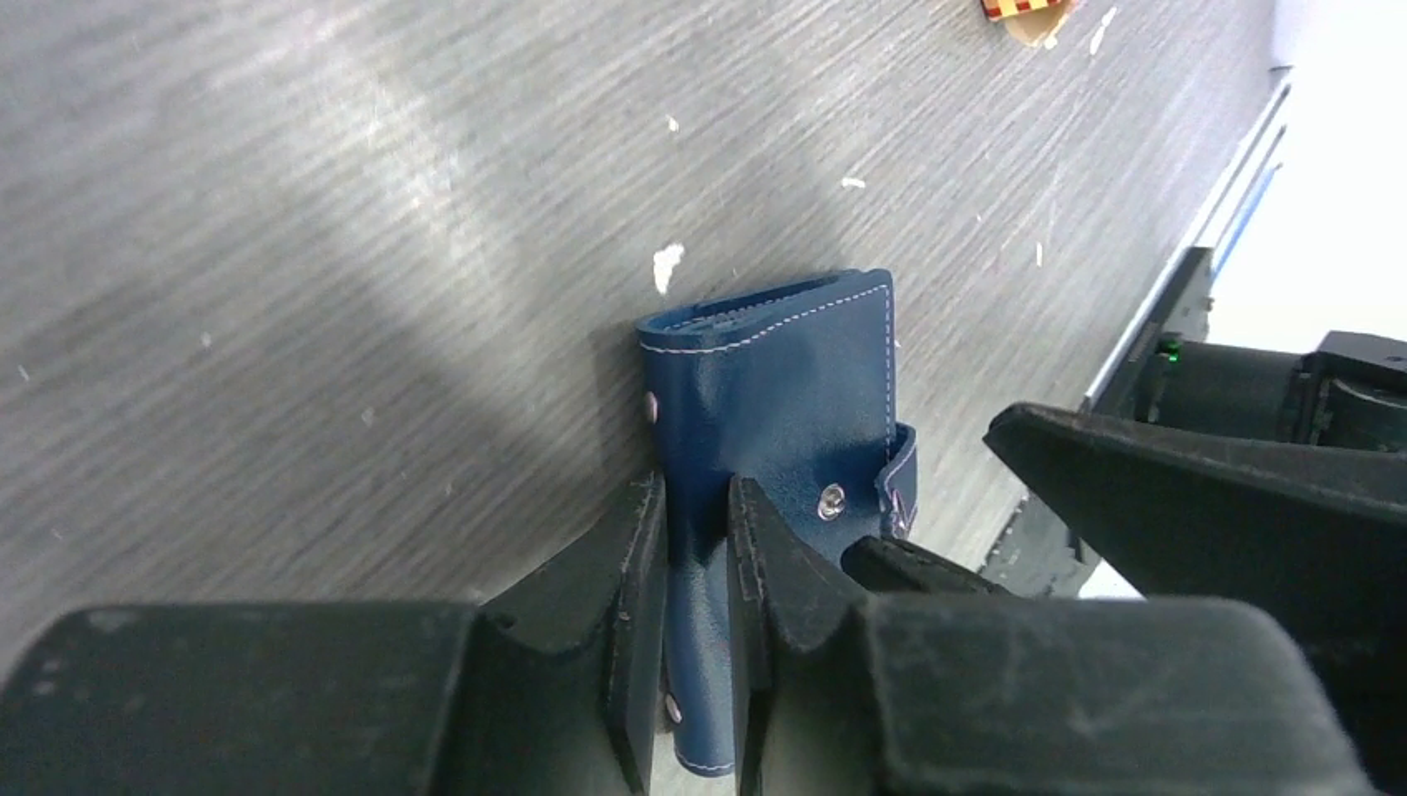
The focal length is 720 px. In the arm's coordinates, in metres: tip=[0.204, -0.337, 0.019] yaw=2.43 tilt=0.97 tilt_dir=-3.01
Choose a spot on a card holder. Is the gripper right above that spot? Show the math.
Card holder: pixel (769, 364)
Spot straight below the gripper: (688, 487)
Offset right in the image ≈ 0.012 m
Offset up in the image ≈ 0.026 m
Image right, in the arm's axes = (cos(yaw), sin(yaw)) = (cos(2.43), sin(2.43)) = (-0.757, 0.653)
Image up, in the arm's axes = (-sin(yaw), cos(yaw)) = (-0.653, -0.757)
Move = offset right · image right + offset up · image up = 0.012 · (-0.757, 0.653) + 0.026 · (-0.653, -0.757) = (-0.026, -0.012) m
New position = tip + move = (0.204, -0.337) + (-0.026, -0.012) = (0.178, -0.349) m
Distance to move = √((-0.026)² + (-0.012)²) = 0.029 m
Lined up (within 0.02 m)? 0.029 ≥ 0.02, so no
